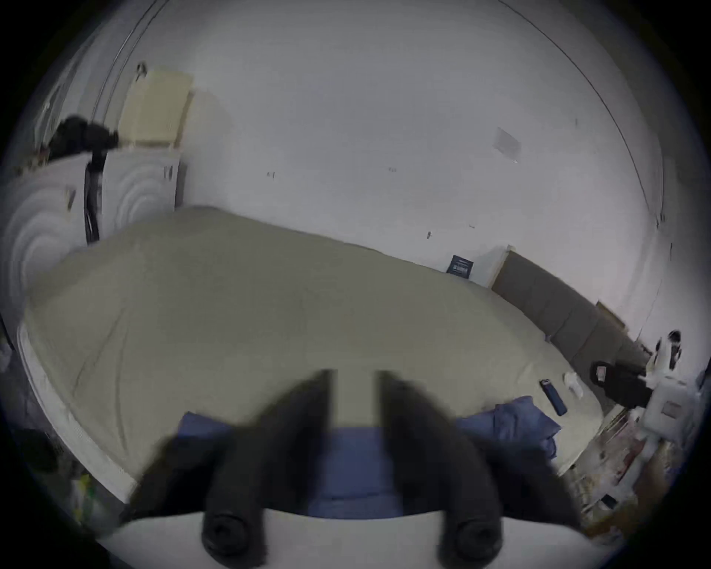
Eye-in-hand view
Question: does the spot at pixel (x=503, y=348) exceed 38 in in distance from the camera
(yes/no)
Answer: no

Question: does the spot at pixel (x=528, y=211) exceed 110 in in distance from the camera
(yes/no)
Answer: no

Question: does the spot at pixel (x=397, y=152) exceed 20 in in distance from the camera
(yes/no)
Answer: yes

Question: does the spot at pixel (x=214, y=408) exceed 3.5 in in distance from the camera
(yes/no)
Answer: yes

Question: does the spot at pixel (x=201, y=195) exceed 67 in in distance from the camera
(yes/no)
Answer: no

Question: does the spot at pixel (x=398, y=235) exceed 61 in in distance from the camera
(yes/no)
Answer: no

Question: distance camera the spot at pixel (x=515, y=155)
[inches]
Answer: 37.5

